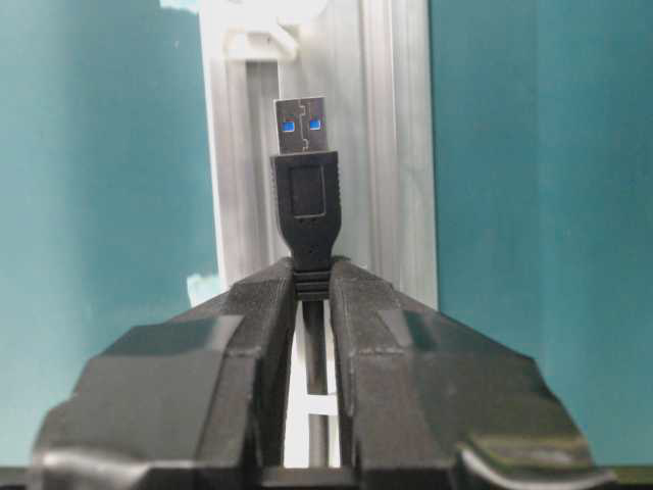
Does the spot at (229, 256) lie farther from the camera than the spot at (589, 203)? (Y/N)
N.

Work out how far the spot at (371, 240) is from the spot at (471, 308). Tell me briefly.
Best guess: 4.6 cm.

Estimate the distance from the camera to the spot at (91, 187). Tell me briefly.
Depth: 19.9 cm.

